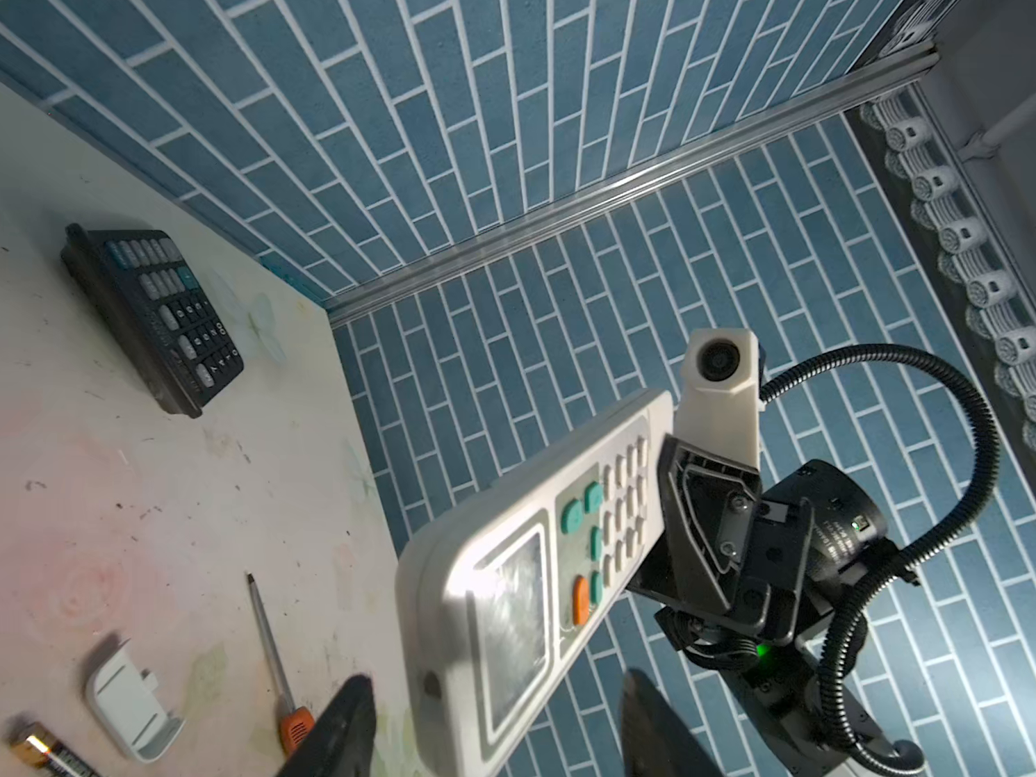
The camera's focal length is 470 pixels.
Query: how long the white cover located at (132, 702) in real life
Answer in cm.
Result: Approx. 5.9 centimetres.
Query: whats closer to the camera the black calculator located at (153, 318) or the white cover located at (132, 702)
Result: The white cover.
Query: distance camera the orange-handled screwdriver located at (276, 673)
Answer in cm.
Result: Approx. 35.9 centimetres.
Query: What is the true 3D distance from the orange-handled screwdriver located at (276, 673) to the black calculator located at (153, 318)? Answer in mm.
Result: Approx. 257 millimetres.
